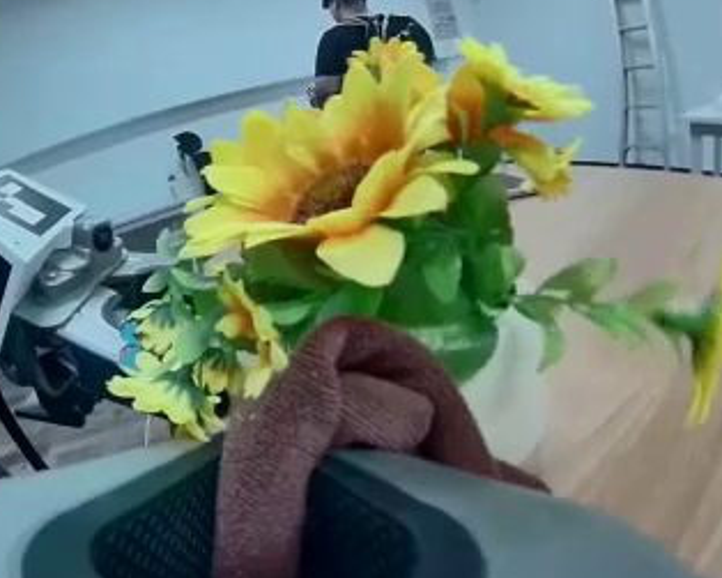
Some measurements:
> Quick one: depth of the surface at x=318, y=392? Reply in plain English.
Around 0.08 meters.
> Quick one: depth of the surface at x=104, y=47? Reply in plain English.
Around 1.86 meters.
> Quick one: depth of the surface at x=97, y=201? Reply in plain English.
Around 2.26 meters.
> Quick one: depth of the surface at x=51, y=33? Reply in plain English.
Around 1.57 meters.
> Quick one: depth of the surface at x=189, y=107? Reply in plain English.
Around 2.44 meters.
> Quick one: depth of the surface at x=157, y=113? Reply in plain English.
Around 2.31 meters.
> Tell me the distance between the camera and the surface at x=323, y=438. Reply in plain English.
Around 0.08 meters.
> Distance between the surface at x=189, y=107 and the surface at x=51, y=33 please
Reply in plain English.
Best guess: 1.34 meters.
